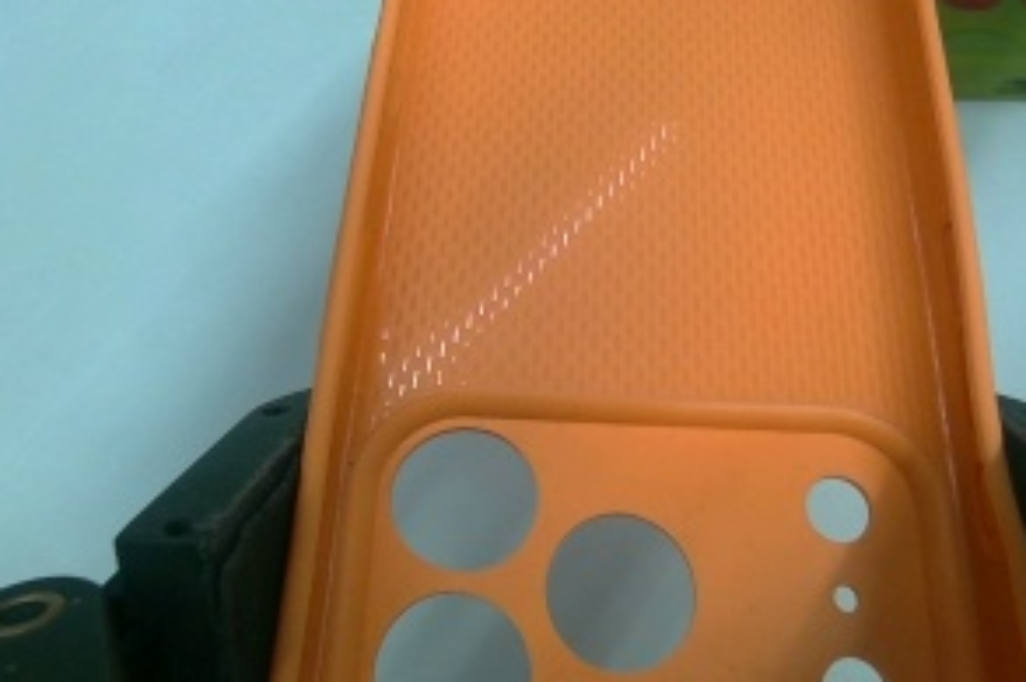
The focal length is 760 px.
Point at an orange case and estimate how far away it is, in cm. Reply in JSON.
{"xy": [660, 285], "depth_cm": 9.8}
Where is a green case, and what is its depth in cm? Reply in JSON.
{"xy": [1024, 54], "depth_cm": 19.1}
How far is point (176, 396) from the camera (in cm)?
17.5
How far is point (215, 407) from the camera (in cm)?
17.4
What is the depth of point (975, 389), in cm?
8.7
